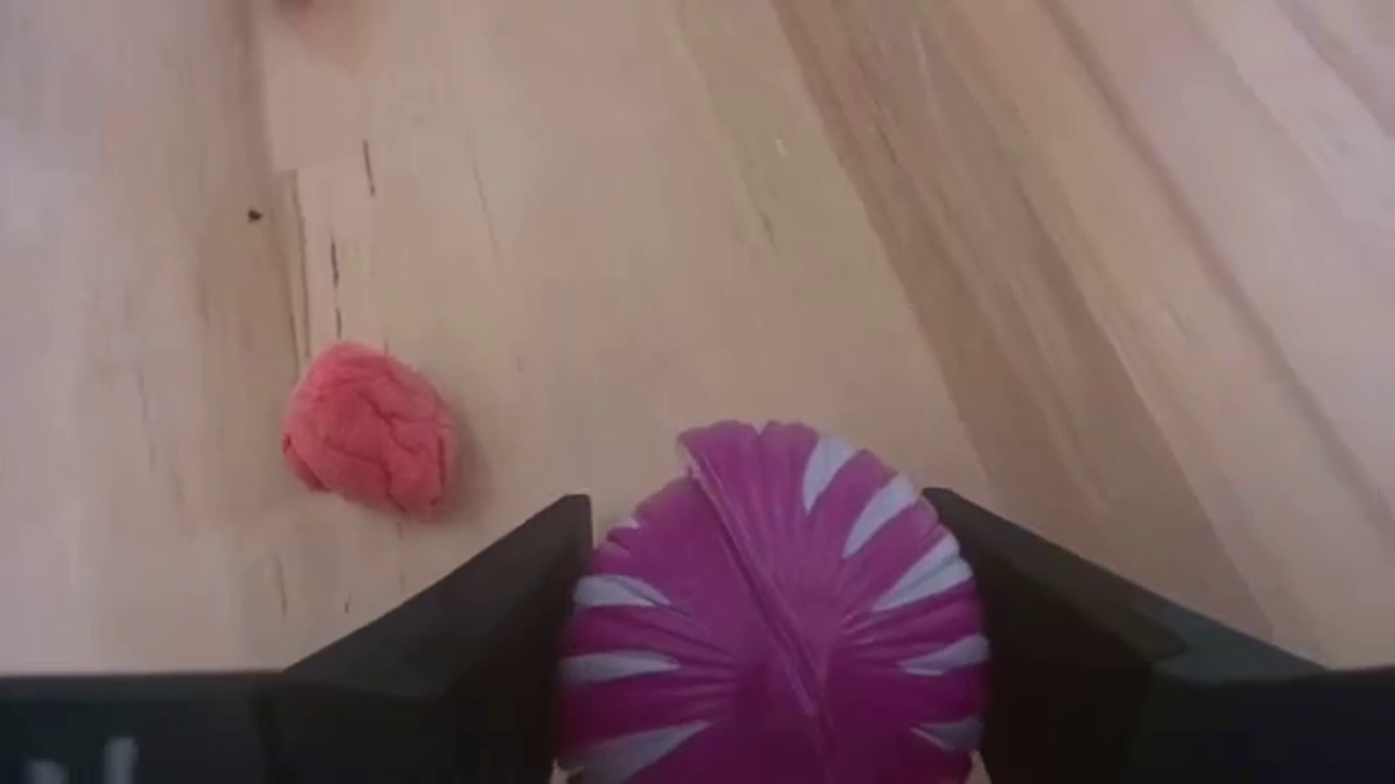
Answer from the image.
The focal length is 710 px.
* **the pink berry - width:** 2.6 centimeters
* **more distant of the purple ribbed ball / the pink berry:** the pink berry
